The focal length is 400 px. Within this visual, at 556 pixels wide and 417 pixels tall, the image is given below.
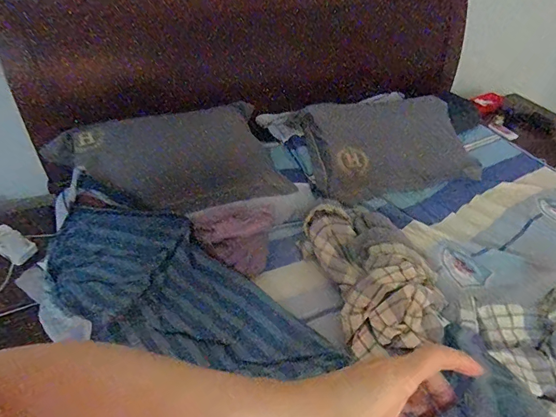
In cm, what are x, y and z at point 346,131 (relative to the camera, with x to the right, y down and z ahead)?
(24.8, -27.8, 144.4)

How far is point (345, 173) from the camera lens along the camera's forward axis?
1.414 metres

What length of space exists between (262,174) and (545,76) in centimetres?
162.8

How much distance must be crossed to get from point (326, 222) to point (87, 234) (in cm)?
64.6

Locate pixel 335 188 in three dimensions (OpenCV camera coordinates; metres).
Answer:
(0.202, -0.070, 1.397)

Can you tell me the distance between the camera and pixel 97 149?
1.027 meters

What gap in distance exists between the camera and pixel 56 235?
1.026 m

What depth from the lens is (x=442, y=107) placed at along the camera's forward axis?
1659 mm

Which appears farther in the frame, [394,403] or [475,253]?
[475,253]

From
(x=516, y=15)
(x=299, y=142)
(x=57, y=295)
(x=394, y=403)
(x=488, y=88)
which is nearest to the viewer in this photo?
(x=394, y=403)

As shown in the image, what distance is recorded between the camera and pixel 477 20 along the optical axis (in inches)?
75.96

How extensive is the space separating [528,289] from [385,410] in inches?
42.68

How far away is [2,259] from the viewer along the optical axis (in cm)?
102.7

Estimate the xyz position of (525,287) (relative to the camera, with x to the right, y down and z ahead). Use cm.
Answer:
(70.1, 22.5, 112.9)

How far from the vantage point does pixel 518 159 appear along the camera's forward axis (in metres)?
1.580

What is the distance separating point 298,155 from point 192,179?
0.439 m

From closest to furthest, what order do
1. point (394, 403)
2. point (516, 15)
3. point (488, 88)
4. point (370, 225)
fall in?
point (394, 403)
point (370, 225)
point (516, 15)
point (488, 88)

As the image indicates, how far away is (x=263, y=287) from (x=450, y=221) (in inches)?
27.24

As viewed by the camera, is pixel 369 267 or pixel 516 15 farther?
pixel 516 15

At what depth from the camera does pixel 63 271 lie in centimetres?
101.1

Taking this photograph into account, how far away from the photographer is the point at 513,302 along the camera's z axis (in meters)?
1.073

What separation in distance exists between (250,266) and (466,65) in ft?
5.467

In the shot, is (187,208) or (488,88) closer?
(187,208)
